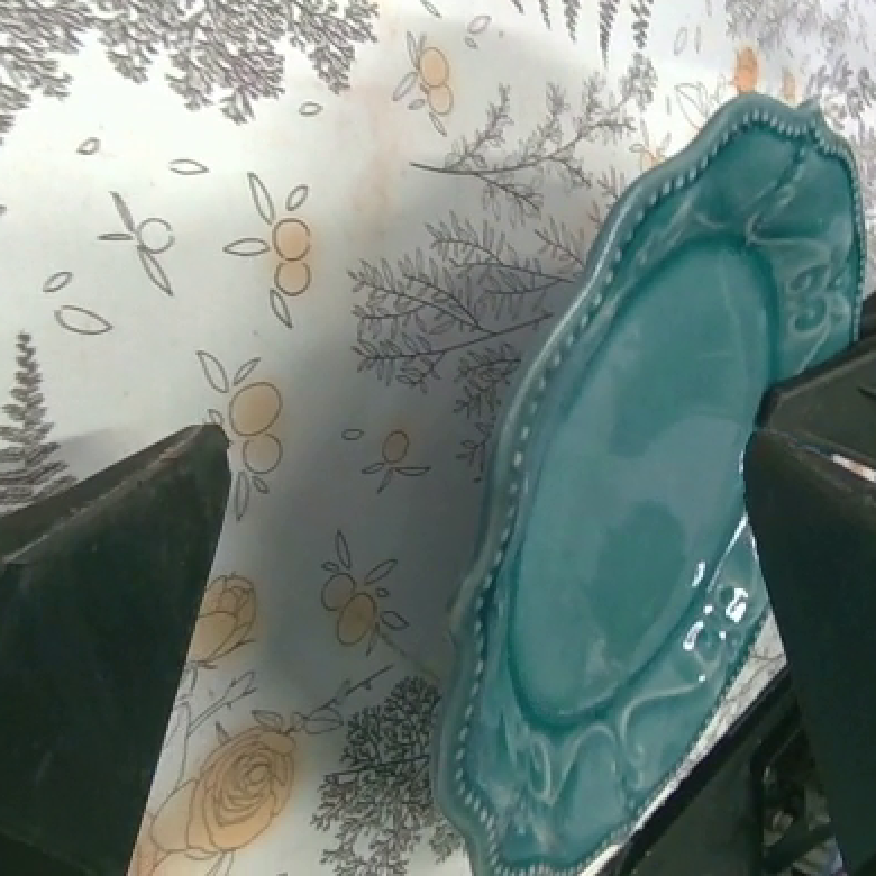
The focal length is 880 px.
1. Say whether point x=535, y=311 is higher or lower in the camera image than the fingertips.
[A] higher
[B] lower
A
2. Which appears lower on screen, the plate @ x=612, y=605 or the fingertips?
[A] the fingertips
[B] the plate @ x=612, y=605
B
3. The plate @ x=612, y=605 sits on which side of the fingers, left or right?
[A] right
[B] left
A
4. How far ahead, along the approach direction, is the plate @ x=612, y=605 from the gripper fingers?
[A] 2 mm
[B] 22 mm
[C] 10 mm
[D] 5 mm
B
